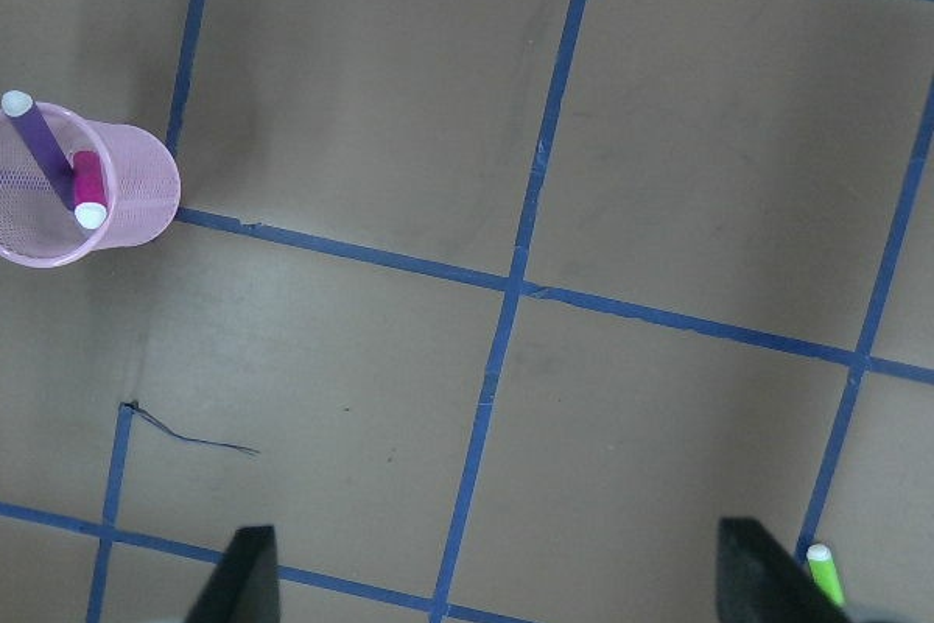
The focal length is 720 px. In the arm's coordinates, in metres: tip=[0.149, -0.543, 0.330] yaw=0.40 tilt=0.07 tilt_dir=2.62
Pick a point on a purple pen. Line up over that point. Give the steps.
Purple pen: at (19, 106)
Where the gripper would land: (478, 332)
Error right in the picture ≈ -0.234 m
Error up in the picture ≈ 0.140 m
Picture right, in the arm's axes = (cos(yaw), sin(yaw)) = (cos(0.40), sin(0.40)) = (0.921, 0.389)
Picture up, in the arm's axes = (-sin(yaw), cos(yaw)) = (-0.389, 0.921)
Move = error right × picture right + error up × picture up = -0.234 × (0.921, 0.389) + 0.140 × (-0.389, 0.921) = (-0.270, 0.038) m
Target = tip + move = (0.149, -0.543) + (-0.270, 0.038) = (-0.121, -0.505) m
Length of the move = √((-0.270)² + 0.038²) = 0.273 m
Lined up before the move (within 0.02 m)? 0.273 ≥ 0.02, so no
